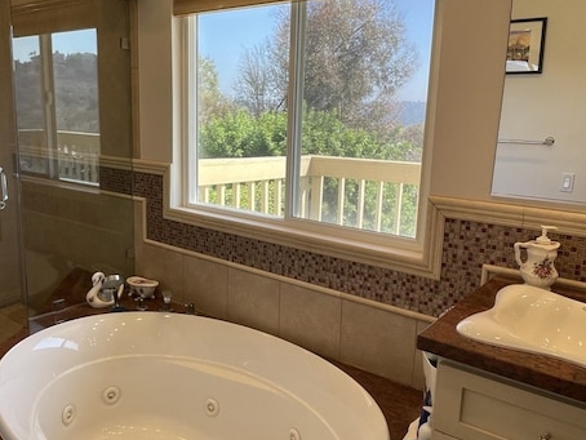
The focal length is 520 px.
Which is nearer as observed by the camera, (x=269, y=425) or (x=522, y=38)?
(x=522, y=38)

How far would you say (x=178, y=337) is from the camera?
8.08ft

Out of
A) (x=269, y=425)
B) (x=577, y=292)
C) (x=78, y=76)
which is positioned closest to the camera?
(x=577, y=292)

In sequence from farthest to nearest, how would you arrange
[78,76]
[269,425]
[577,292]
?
[78,76] → [269,425] → [577,292]

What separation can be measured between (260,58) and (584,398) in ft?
6.44

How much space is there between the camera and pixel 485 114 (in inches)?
71.0

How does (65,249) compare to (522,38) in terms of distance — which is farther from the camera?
(65,249)

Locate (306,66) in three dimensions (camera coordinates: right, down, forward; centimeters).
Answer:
(6, -69, 234)

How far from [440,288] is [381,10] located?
1126 mm

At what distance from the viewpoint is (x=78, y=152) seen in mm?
2940

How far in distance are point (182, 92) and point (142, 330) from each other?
125 cm

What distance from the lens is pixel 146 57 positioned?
2.77m

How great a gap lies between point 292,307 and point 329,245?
37cm

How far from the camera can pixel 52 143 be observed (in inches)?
115

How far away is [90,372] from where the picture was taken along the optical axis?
7.67 feet

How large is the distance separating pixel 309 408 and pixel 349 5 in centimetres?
164

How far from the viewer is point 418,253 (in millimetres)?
2069

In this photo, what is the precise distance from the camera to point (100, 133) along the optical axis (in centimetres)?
291

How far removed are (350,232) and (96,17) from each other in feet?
5.97

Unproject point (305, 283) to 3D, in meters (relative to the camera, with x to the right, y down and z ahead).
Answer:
(0.05, 0.28, 2.32)

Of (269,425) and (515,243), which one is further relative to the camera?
(269,425)

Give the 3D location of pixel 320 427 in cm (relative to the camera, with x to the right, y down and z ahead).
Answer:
(10, 77, 197)

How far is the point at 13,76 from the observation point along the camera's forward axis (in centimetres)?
283
